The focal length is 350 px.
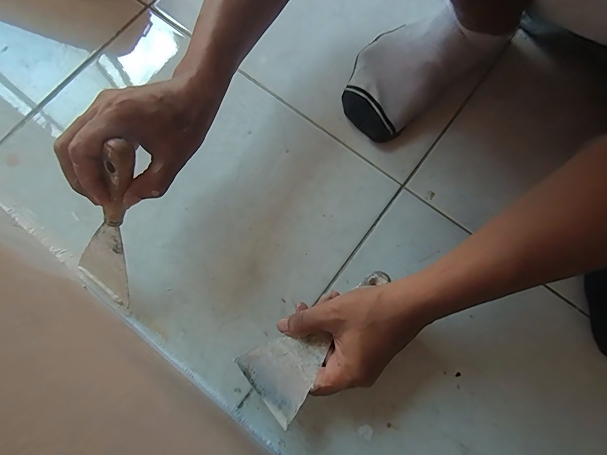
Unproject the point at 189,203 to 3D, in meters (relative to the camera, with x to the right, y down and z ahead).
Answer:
(-0.131, -0.028, 0.389)

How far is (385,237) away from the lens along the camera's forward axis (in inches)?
16.13

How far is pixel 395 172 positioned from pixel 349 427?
0.925 feet

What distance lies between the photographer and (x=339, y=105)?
437 millimetres

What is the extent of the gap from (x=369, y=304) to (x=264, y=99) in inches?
10.95

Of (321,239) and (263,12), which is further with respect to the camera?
(321,239)

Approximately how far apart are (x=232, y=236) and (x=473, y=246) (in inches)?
9.31

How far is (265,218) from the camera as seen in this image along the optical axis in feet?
1.305

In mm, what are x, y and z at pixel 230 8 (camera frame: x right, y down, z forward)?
(-64, -189, 298)

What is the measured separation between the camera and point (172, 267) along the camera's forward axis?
1.229 feet

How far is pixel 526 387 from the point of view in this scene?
38.7cm

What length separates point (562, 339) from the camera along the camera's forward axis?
0.399m

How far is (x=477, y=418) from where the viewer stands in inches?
14.70

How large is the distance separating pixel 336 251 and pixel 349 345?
0.381 feet

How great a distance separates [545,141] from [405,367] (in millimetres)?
316

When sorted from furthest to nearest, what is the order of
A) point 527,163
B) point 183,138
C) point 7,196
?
point 527,163 > point 7,196 > point 183,138

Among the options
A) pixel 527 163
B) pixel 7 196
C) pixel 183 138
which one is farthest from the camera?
pixel 527 163

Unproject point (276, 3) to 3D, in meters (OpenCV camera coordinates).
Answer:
(-0.027, -0.215, 0.335)

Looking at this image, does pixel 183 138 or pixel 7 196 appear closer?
pixel 183 138

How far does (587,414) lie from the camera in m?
0.387

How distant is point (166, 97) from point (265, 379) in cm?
25.9

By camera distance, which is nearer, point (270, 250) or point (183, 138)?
point (183, 138)

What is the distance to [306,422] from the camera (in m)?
0.354
